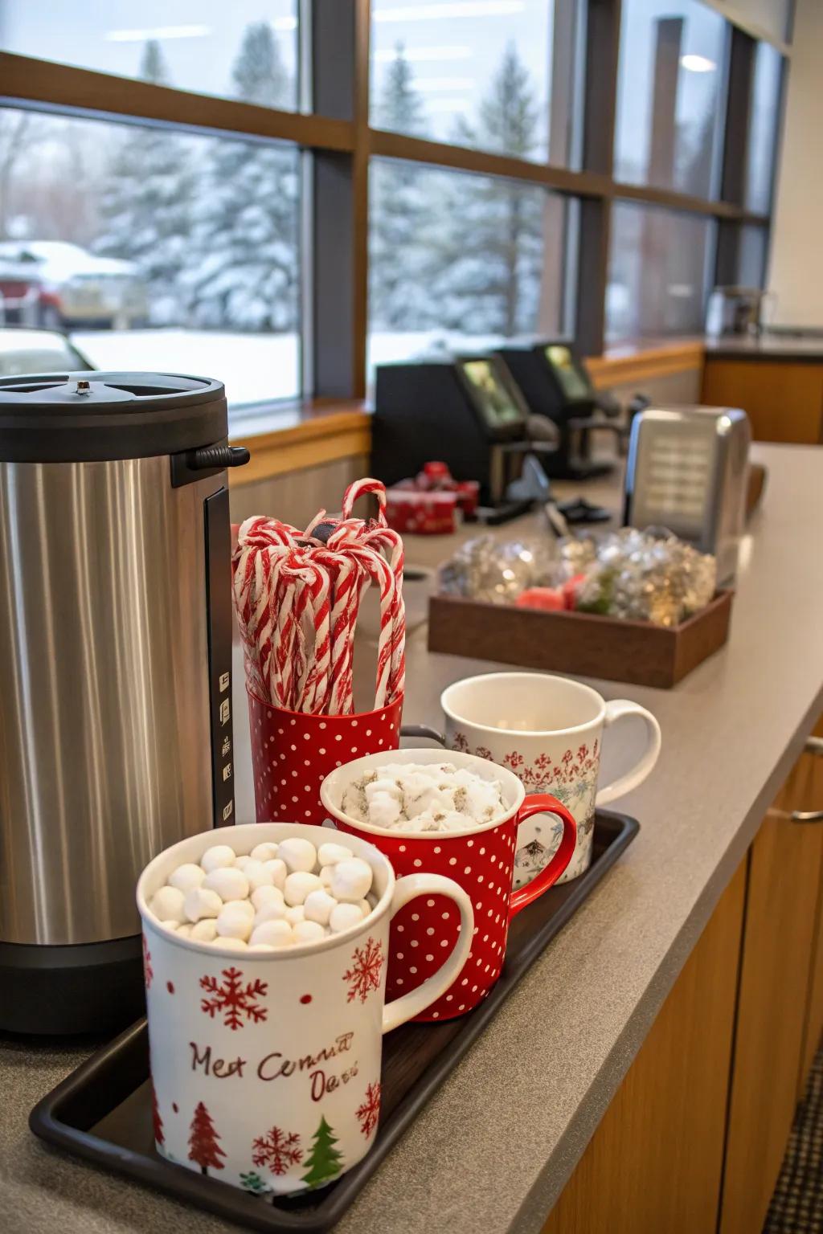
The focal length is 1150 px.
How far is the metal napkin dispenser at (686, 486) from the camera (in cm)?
158.4
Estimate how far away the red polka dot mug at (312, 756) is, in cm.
65.5
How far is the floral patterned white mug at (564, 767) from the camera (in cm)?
75.7
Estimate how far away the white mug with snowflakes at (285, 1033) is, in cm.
46.4
